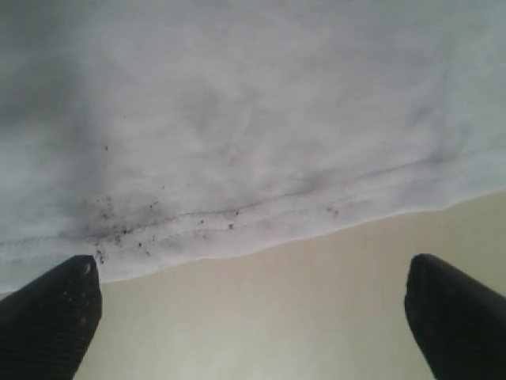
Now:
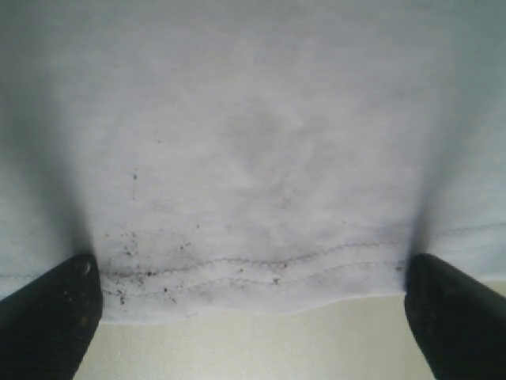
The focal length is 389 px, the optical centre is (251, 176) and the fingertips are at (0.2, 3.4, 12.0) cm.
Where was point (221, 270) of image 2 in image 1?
[185, 223]
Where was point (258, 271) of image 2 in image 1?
[216, 221]
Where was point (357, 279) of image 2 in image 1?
[298, 222]
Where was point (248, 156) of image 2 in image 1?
[199, 125]
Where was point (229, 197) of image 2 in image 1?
[187, 160]
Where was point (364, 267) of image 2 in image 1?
[303, 211]
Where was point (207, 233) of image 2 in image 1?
[171, 192]
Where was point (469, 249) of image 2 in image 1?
[382, 189]
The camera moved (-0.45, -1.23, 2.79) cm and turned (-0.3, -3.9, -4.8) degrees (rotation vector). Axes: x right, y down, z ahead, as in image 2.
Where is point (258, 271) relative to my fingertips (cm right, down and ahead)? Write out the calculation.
In image 1: (216, 221)
Lens distortion: small
Corrected for the turn = (216, 221) rotated by (0.3, 3.9, 4.8) degrees = (239, 217)
Parallax in y = 217 - 271 = -54 px
Pixels from centre = 217 - 176 = 41 px
Depth = (focal length * move down - pixels from centre * move ahead) / parallax = (389 * (-1.23) - 41 * 2.79) / (-54) = (-478.47 - 114.39) / (-54) = -592.86 / (-54) = 11.0 cm
Right of the camera = (x - centre x) * depth / focal length = (258 - 251) * 11.0 / 389 = 0.2 cm
Down from the camera = (y - centre y) * depth / focal length = (271 - 176) * 11.0 / 389 = 2.7 cm
From the fingertips = (right, down, depth) - fingertips = (0.2, 2.7, 11.0) - (0.2, 3.4, 12.0) = (0.0, -0.7, -1.0) cm
Between the fingers? yes
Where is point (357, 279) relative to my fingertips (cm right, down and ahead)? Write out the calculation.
In image 1: (298, 222)
Lens distortion: small
Corrected for the turn = (298, 222) rotated by (0.3, 3.9, 4.8) degrees = (321, 225)
Parallax in y = 225 - 279 = -54 px
Pixels from centre = 225 - 176 = 49 px
Depth = (focal length * move down - pixels from centre * move ahead) / parallax = (389 * (-1.23) - 49 * 2.79) / (-54) = (-478.47 - 136.71) / (-54) = -615.18 / (-54) = 11.4 cm
Right of the camera = (x - centre x) * depth / focal length = (357 - 251) * 11.4 / 389 = 3.1 cm
Down from the camera = (y - centre y) * depth / focal length = (279 - 176) * 11.4 / 389 = 3.0 cm
From the fingertips = (right, down, depth) - fingertips = (3.1, 3.0, 11.4) - (0.2, 3.4, 12.0) = (2.9, -0.4, -0.6) cm
Between the fingers? maybe
